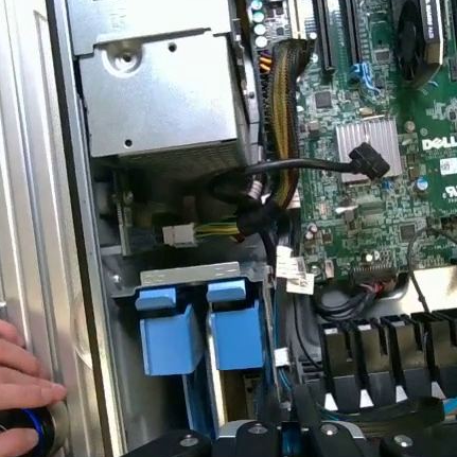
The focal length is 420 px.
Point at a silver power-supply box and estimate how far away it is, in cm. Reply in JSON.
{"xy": [160, 53], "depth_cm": 17.4}
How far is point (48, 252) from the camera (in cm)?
35.7
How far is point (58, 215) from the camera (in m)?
0.36
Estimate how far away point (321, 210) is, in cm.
32.0
